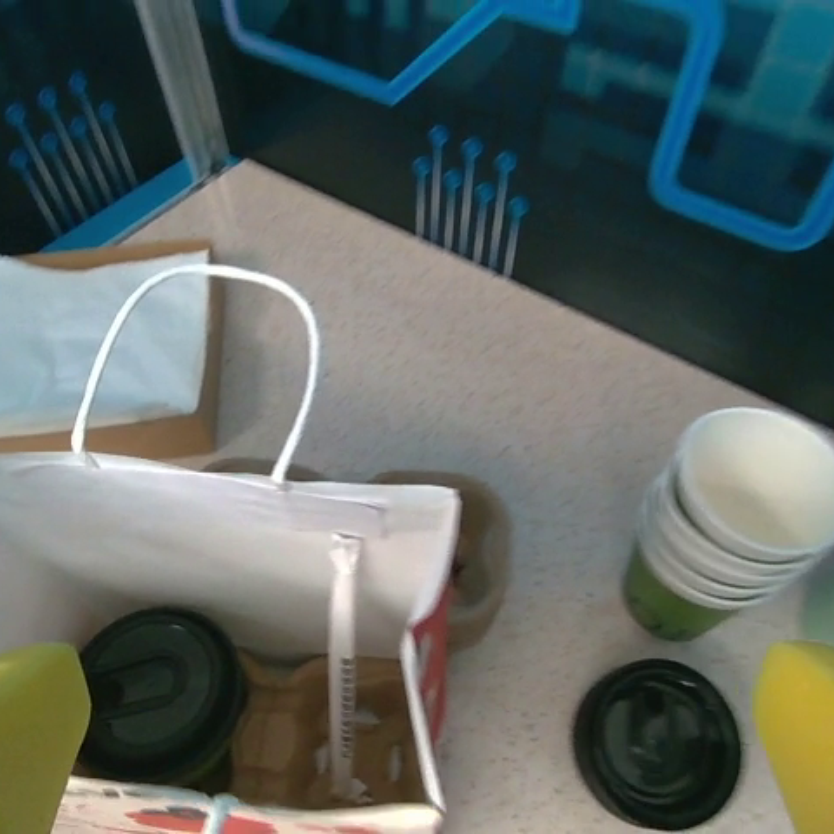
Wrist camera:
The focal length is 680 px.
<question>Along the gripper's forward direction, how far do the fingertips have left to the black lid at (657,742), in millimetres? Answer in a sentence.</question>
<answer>Only counting the approach direction, the black lid at (657,742) is forward of the fingertip plane by 207 millimetres.</answer>
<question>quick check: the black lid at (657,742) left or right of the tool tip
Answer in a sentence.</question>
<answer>To center on the black lid at (657,742), the arm must translate right.</answer>
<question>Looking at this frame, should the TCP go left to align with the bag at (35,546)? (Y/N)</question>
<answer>Y</answer>
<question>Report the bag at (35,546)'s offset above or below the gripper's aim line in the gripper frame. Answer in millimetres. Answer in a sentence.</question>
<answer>The up/down move of the end effector in its own frame that lines it up with the bag at (35,546) is 123 millimetres down.</answer>
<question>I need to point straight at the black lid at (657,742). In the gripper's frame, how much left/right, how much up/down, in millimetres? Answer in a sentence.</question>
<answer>The sideways and vertical offset from the gripper's axis to the black lid at (657,742) is 145 millimetres right and 273 millimetres down.</answer>
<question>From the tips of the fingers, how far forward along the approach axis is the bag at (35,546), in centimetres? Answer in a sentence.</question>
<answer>In the pointing direction, the distance still to close between the jaws and the bag at (35,546) is 19.4 centimetres.</answer>
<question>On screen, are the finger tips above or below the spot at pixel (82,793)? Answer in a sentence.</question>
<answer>The finger tips appear above the spot at pixel (82,793) in the picture.</answer>
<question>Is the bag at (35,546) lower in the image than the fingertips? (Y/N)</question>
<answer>N.</answer>
